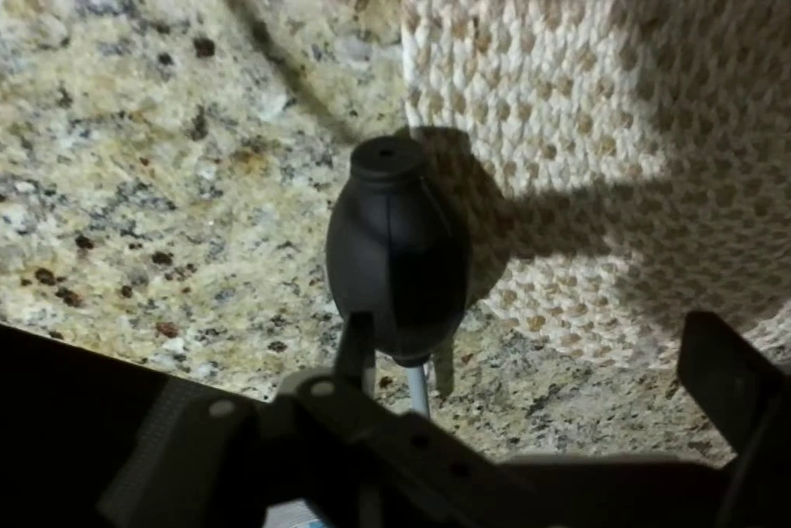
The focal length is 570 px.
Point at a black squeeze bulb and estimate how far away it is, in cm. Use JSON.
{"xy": [396, 237], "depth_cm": 17.9}
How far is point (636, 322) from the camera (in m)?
0.299
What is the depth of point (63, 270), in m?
0.204
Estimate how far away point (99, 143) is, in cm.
18.2
